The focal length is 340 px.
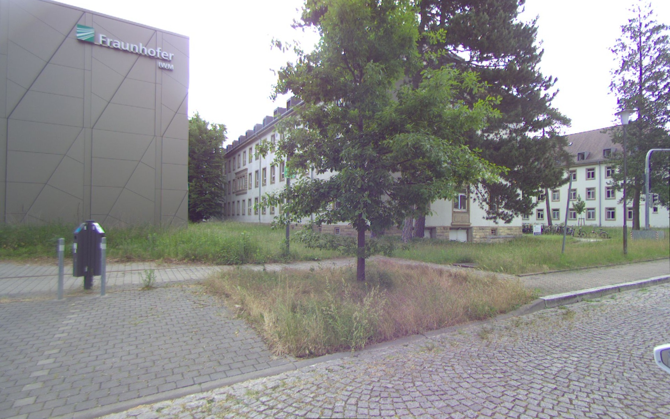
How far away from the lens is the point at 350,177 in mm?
6085

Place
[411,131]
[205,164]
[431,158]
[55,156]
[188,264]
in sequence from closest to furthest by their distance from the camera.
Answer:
[431,158] → [411,131] → [188,264] → [55,156] → [205,164]

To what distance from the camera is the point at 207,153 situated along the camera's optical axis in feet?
159

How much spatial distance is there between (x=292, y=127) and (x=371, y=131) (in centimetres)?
163

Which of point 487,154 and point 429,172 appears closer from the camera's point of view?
point 429,172

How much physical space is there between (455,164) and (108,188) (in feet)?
49.2

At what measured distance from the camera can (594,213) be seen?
61290 mm

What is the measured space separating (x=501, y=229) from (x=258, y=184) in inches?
1139

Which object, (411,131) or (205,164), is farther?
(205,164)

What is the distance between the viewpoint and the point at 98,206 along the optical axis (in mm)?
15209

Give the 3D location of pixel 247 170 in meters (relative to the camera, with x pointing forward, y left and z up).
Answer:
(48.68, 12.79, 5.70)

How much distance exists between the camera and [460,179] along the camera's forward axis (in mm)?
8084

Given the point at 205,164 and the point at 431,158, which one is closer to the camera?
the point at 431,158

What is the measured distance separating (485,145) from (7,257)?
703 inches

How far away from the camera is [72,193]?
14722 mm

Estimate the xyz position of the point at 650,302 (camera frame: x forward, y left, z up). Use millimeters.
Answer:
(6456, -5882, -1626)

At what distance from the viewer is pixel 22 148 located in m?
13.9

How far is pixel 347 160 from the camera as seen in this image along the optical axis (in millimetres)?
6583

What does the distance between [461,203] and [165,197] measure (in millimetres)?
22395

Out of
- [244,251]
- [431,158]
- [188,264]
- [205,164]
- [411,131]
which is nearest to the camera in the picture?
[431,158]

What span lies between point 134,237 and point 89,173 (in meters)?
4.90

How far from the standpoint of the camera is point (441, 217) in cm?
2651

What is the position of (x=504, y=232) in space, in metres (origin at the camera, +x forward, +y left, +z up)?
(30.60, -14.90, -1.77)
